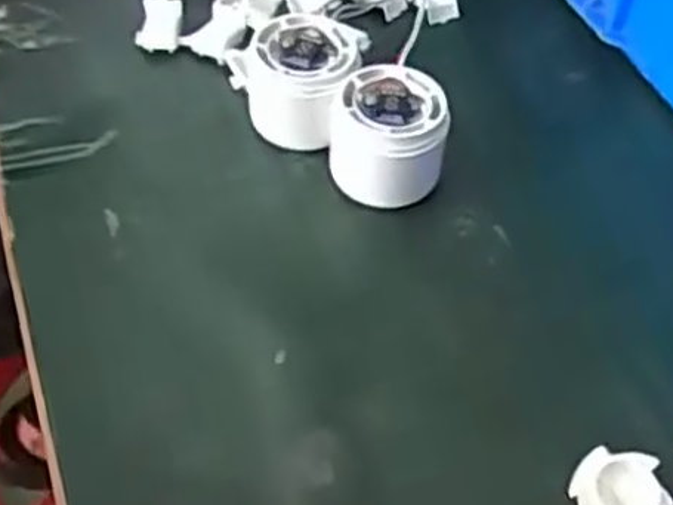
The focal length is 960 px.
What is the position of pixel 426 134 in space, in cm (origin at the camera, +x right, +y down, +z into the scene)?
(4.5, -5.8, 46.4)

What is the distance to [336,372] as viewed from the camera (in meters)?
0.426

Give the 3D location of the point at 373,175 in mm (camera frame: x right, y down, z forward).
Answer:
(19, -38, 472)

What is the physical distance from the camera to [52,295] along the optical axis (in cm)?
45.1

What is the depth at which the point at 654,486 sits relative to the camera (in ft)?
1.289

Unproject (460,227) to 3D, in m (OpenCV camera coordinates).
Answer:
(0.064, -0.013, 0.481)

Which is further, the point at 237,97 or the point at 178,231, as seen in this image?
the point at 237,97

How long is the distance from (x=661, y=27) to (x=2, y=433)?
27.59 inches

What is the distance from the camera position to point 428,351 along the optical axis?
432 millimetres

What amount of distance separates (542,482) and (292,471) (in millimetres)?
106

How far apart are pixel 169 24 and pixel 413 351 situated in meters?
0.255

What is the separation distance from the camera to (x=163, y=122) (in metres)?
0.529

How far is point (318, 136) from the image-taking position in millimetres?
507

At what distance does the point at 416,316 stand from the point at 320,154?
0.119 meters

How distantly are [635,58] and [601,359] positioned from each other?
0.210 meters

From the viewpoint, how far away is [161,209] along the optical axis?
485 mm

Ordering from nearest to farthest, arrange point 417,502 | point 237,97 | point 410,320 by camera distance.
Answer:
point 417,502 < point 410,320 < point 237,97

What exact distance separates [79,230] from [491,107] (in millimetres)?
238

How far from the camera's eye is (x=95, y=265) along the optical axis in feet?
1.520

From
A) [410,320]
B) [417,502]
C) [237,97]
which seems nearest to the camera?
[417,502]

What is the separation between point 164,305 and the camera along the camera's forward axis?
0.447 m

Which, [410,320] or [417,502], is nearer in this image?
[417,502]
